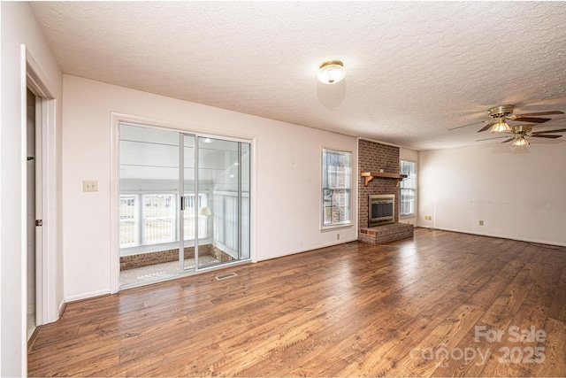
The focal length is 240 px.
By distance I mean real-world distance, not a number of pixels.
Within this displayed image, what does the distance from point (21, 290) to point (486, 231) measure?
8464 mm

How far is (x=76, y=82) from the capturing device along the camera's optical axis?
257 centimetres

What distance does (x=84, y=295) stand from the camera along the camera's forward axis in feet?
8.54

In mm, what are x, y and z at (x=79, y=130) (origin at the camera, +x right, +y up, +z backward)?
(-2202, 631, -2568)

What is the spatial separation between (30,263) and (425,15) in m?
3.80

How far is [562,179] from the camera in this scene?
5.21 m

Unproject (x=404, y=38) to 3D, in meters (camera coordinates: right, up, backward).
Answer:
(0.95, 1.17, -1.85)

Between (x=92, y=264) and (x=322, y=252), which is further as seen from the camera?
(x=322, y=252)

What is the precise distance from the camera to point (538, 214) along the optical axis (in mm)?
5527

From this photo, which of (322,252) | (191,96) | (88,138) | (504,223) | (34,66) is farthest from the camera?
(504,223)

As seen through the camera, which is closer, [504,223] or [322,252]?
[322,252]

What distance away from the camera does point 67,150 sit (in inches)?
99.1

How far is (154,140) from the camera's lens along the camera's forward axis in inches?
168

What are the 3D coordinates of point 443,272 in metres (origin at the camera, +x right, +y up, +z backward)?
(2.41, -1.25, -3.56)

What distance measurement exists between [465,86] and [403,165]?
4.83m

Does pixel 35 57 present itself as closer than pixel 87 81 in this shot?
Yes

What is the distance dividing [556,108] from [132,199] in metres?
7.43

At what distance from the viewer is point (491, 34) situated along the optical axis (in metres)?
1.79

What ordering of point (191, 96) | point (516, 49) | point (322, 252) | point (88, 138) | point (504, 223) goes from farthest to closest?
point (504, 223) > point (322, 252) > point (191, 96) > point (88, 138) > point (516, 49)

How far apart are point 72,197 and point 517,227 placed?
28.4 feet

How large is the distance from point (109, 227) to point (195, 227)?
999 mm

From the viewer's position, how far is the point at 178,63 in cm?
228

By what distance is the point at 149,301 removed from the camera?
2.62 meters
